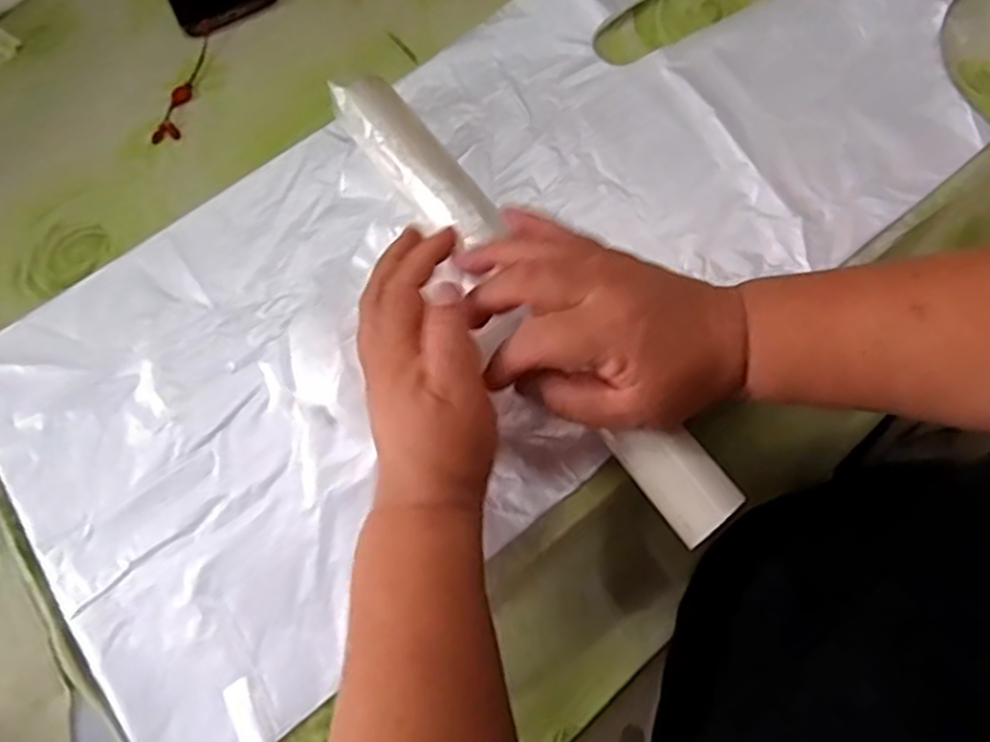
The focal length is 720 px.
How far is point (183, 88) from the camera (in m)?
0.539
